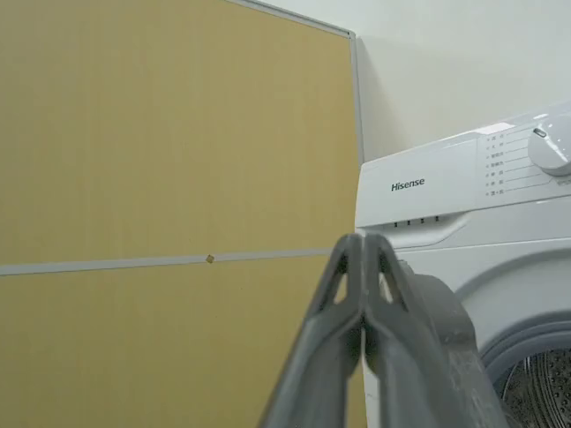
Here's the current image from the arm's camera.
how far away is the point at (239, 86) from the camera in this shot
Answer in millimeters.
Somewhere near 1130 mm.
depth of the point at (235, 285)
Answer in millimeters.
Estimated at 1086 mm.
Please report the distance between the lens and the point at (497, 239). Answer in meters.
0.419 m or so.
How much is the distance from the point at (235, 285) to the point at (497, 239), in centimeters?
Looks like 76.2 cm.
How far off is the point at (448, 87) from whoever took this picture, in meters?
Around 1.015 m.
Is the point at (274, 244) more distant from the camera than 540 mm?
Yep.
